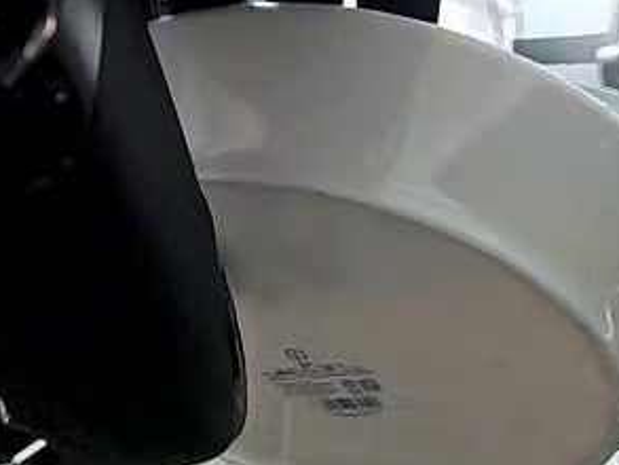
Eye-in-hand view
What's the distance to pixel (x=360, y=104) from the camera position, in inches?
3.7 in
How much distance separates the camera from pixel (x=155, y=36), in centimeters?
10.2 cm
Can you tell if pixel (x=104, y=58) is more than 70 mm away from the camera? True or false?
false
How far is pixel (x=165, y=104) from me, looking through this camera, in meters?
0.060 m
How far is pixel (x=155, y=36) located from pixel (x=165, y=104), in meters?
0.048 m
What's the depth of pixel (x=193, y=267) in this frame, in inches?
2.6 in
